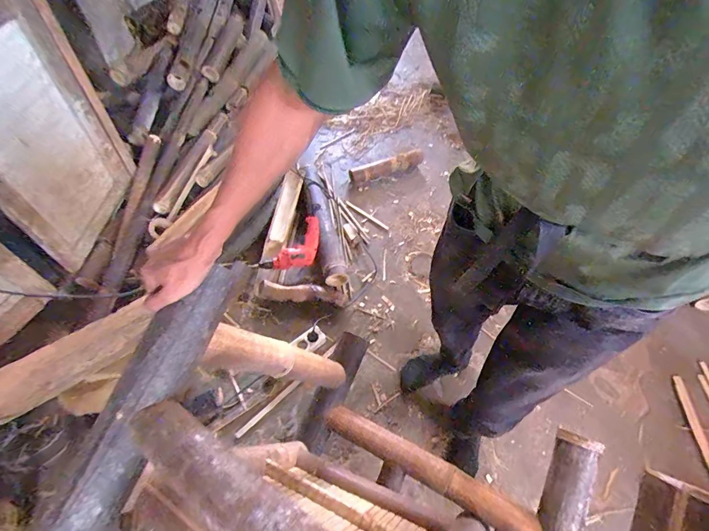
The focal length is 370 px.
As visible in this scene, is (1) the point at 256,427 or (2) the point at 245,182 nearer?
(2) the point at 245,182

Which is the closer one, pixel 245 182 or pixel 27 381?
pixel 245 182

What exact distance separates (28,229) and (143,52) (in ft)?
3.345

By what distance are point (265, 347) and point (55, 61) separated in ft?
3.464

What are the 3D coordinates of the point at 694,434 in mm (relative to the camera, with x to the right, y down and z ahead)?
(1008, 501, 1095)

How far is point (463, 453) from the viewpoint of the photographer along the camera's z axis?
1.025 metres

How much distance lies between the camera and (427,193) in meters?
1.574

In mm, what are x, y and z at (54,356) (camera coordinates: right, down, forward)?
(-713, 217, 878)

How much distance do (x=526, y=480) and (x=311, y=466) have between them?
1.901ft

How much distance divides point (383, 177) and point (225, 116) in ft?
2.449

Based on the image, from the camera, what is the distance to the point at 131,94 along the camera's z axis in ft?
5.162

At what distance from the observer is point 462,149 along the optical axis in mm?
1779

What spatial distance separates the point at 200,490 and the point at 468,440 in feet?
2.814

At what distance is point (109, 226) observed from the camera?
49.35 inches

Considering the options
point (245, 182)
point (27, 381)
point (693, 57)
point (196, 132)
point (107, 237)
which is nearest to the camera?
point (693, 57)

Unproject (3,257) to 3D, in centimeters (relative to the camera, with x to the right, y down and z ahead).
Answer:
(-92.3, -2.1, 97.2)

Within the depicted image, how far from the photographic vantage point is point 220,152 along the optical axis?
59.77 inches

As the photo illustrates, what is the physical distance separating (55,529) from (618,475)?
1286mm

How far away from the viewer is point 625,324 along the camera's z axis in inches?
16.99

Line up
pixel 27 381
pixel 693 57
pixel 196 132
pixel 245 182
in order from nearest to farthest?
1. pixel 693 57
2. pixel 245 182
3. pixel 27 381
4. pixel 196 132

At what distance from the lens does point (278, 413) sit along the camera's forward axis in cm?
105.9

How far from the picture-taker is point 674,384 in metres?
1.177

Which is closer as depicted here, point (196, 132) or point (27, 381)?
point (27, 381)
